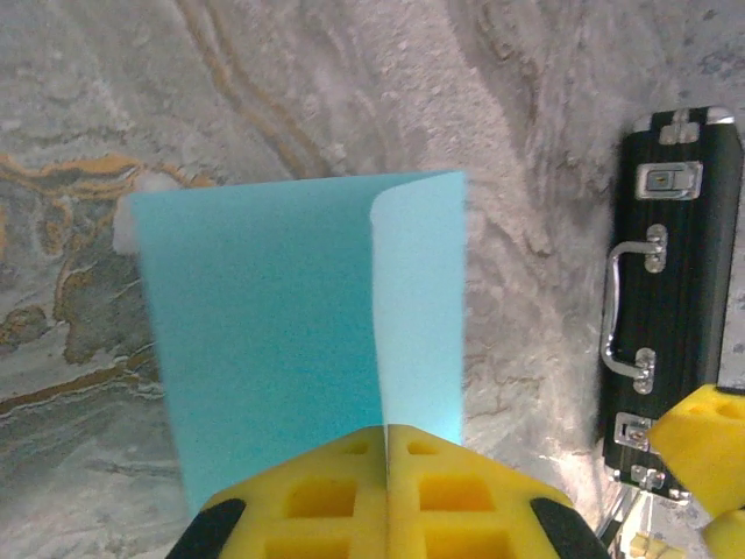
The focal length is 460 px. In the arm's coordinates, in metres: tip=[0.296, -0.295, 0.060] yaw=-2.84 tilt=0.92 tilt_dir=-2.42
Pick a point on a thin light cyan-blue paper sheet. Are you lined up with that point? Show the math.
Thin light cyan-blue paper sheet: pixel (306, 297)
Spot straight below the gripper: (267, 404)
Gap right in the picture ≈ 0.011 m
Gap up in the picture ≈ 0.027 m
Picture right, in the arm's axes = (cos(yaw), sin(yaw)) = (cos(-2.84), sin(-2.84)) = (-0.955, -0.297)
Picture up, in the arm's axes = (-sin(yaw), cos(yaw)) = (0.297, -0.955)
Move = gap right * picture right + gap up * picture up = 0.011 * (-0.955, -0.297) + 0.027 * (0.297, -0.955) = (-0.002, -0.029) m
Goal = tip + move = (0.296, -0.295) + (-0.002, -0.029) = (0.294, -0.324) m
Distance to move = sqrt((-0.002)^2 + (-0.029)^2) = 0.029 m
Lined up (within 0.02 m)? 0.029 >= 0.02, so no
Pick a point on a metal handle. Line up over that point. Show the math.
Metal handle: pixel (653, 249)
Spot straight below the gripper: (267, 404)
Gap right in the picture ≈ 0.316 m
Gap up in the picture ≈ 0.029 m
Picture right, in the arm's axes = (cos(yaw), sin(yaw)) = (cos(-2.84), sin(-2.84)) = (-0.955, -0.297)
Picture up, in the arm's axes = (-sin(yaw), cos(yaw)) = (0.297, -0.955)
Move = gap right * picture right + gap up * picture up = 0.316 * (-0.955, -0.297) + 0.029 * (0.297, -0.955) = (-0.293, -0.122) m
Goal = tip + move = (0.296, -0.295) + (-0.293, -0.122) = (0.003, -0.417) m
Distance to move = sqrt((-0.293)^2 + (-0.122)^2) = 0.317 m
Lined up already (within 0.02 m)? 0.317 >= 0.02, so no
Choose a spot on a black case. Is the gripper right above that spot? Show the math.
Black case: pixel (681, 160)
Spot straight below the gripper: (267, 404)
Gap right in the picture ≈ 0.324 m
Gap up in the picture ≈ 0.093 m
Picture right, in the arm's axes = (cos(yaw), sin(yaw)) = (cos(-2.84), sin(-2.84)) = (-0.955, -0.297)
Picture up, in the arm's axes = (-sin(yaw), cos(yaw)) = (0.297, -0.955)
Move = gap right * picture right + gap up * picture up = 0.324 * (-0.955, -0.297) + 0.093 * (0.297, -0.955) = (-0.282, -0.185) m
Goal = tip + move = (0.296, -0.295) + (-0.282, -0.185) = (0.014, -0.480) m
Distance to move = sqrt((-0.282)^2 + (-0.185)^2) = 0.337 m
Lined up (within 0.02 m)? 0.337 >= 0.02, so no
